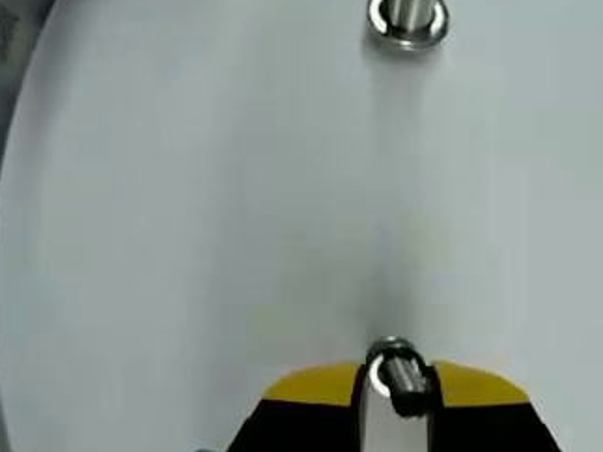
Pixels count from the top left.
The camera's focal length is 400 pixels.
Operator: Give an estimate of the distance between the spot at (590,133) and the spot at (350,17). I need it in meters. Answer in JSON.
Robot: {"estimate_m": 0.130}
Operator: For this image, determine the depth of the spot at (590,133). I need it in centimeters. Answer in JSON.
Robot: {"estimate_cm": 14.6}
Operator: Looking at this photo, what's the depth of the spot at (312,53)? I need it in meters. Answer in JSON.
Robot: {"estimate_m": 0.168}
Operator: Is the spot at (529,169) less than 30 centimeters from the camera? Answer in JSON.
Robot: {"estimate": true}
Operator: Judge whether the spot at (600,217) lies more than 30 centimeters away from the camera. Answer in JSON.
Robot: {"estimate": false}
